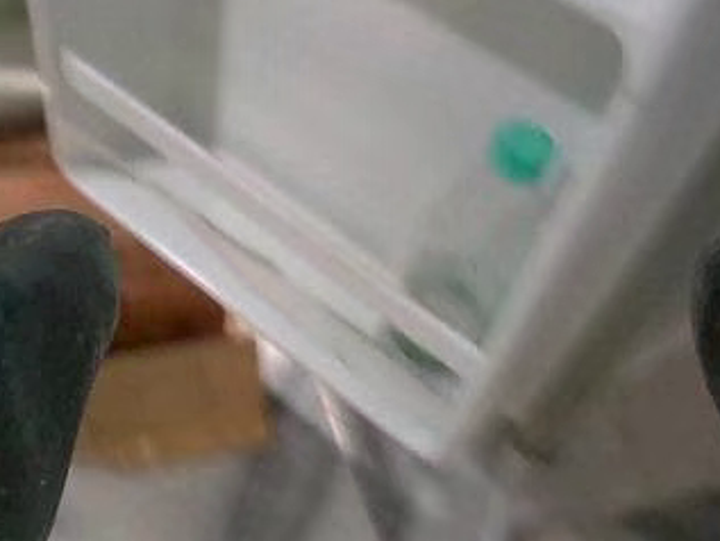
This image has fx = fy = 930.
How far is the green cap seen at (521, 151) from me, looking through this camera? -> 0.440 m.
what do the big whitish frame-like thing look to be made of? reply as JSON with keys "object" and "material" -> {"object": "whitish frame-like object", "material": "plastic, by the look of it"}
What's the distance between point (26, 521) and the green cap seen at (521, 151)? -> 0.385 m.
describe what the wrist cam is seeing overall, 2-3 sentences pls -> A whitish, partly see-through object with a frame-like edge fills most of the view, with a round green spot on it. Dark rounded gripper fingertips show at the left and right edges. The background is blurry, with brown and grey areas.
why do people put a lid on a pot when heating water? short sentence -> A lid traps heat and steam, so the water boils faster.
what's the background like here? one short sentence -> It's a blurry background with brown, tan and grey patches.
